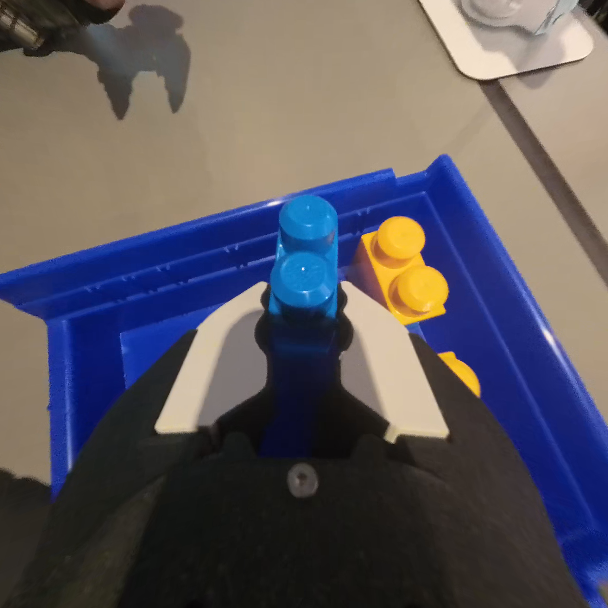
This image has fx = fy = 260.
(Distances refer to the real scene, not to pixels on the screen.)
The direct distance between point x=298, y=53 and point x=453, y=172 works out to 31.3 centimetres.
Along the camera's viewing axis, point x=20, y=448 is 21.3 centimetres out.
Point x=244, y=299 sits 11.1 centimetres from the camera.
